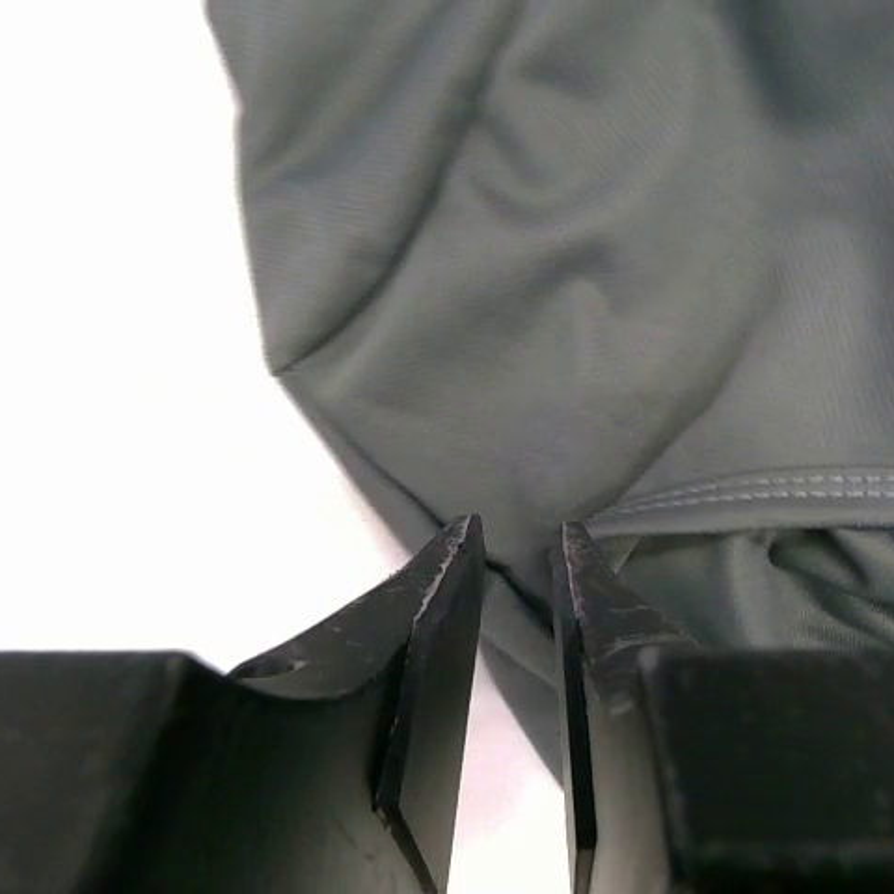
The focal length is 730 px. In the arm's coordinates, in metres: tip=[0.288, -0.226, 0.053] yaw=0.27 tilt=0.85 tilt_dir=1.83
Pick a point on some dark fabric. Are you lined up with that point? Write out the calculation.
Dark fabric: pixel (760, 287)
Going straight down, the gripper lands at: (515, 532)
Error right in the image: about 0.048 m
Error up in the image: about 0.049 m
Image right, in the arm's axes = (cos(yaw), sin(yaw)) = (cos(0.27), sin(0.27)) = (0.964, 0.267)
Image up, in the arm's axes = (-sin(yaw), cos(yaw)) = (-0.267, 0.964)
Move = error right * image right + error up * image up = 0.048 * (0.964, 0.267) + 0.049 * (-0.267, 0.964) = (0.033, 0.060) m
Target = tip + move = (0.288, -0.226) + (0.033, 0.060) = (0.321, -0.166) m
Length of the move = sqrt(0.033^2 + 0.060^2) = 0.068 m
Lined up (within 0.02 m)? 0.068 >= 0.02, so no
